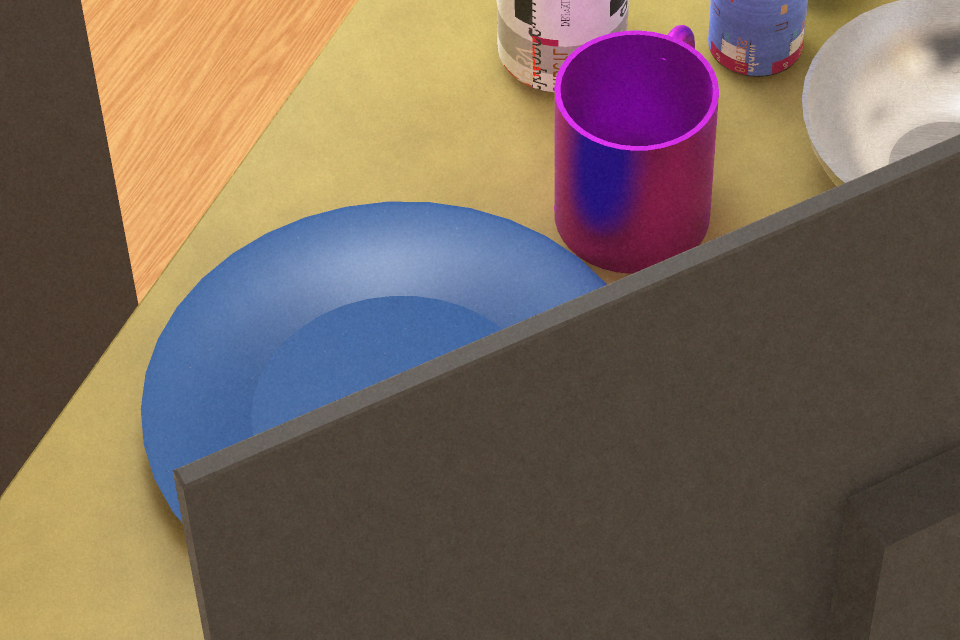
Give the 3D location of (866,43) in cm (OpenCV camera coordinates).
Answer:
(21.0, -15.0, 147.6)

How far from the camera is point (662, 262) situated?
84.4cm

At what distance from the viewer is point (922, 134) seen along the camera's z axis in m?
1.477

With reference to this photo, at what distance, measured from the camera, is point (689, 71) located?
1403mm

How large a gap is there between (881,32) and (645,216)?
190 millimetres

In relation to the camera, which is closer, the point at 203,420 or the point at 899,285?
the point at 899,285

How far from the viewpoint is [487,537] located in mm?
897

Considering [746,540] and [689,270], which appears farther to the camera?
[746,540]

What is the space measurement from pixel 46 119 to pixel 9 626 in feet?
2.525

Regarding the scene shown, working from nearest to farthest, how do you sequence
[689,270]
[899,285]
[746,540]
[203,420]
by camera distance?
[689,270], [899,285], [746,540], [203,420]

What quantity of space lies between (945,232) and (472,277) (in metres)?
0.539

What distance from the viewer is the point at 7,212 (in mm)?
1997

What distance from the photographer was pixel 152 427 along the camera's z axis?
1.350 meters

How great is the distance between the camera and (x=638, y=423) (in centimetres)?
89.1

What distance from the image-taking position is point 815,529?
100.5cm

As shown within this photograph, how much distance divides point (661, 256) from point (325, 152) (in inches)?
7.83

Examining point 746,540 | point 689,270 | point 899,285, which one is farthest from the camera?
point 746,540

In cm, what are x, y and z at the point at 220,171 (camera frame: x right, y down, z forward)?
(-25.3, -14.5, 265.1)

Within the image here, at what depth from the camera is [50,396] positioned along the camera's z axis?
7.125 ft

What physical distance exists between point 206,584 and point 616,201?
585 mm

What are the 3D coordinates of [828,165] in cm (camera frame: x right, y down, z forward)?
(17.9, -8.0, 140.1)

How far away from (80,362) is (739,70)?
2.809 ft
